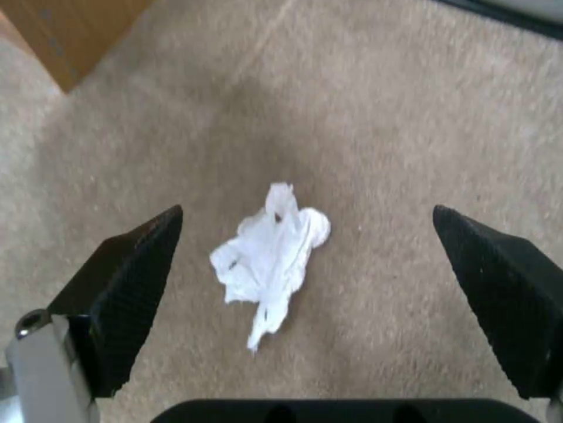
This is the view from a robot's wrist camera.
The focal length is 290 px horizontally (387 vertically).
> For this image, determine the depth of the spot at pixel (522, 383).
approximately 7.6 cm
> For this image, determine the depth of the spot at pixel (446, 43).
approximately 32.8 cm
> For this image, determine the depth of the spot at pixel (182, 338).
approximately 23.8 cm
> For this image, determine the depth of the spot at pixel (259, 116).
approximately 31.7 cm
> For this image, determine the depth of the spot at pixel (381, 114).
approximately 30.4 cm
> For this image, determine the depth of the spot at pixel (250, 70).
approximately 33.9 cm
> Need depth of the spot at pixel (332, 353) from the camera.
approximately 22.2 cm
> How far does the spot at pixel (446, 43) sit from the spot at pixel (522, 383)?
approximately 33.4 cm
